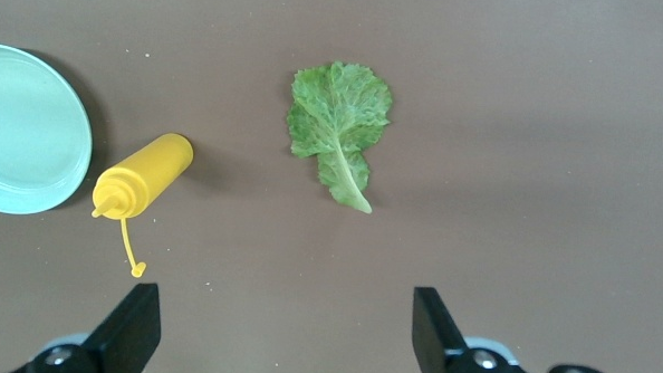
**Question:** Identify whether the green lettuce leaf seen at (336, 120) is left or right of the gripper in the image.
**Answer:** Going by the photo, right.

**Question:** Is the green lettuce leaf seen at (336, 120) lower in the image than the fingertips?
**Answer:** No.

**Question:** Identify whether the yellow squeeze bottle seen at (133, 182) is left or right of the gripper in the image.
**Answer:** Going by the photo, left.

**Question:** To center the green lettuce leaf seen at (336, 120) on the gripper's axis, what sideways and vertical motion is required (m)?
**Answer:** The gripper should go 0.033 meters to the right and 0.044 meters up.

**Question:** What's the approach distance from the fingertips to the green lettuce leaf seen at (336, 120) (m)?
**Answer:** 0.318 meters from the fingertips.

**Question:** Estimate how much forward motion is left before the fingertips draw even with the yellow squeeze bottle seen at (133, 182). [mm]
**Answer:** About 209 millimeters, forward only.

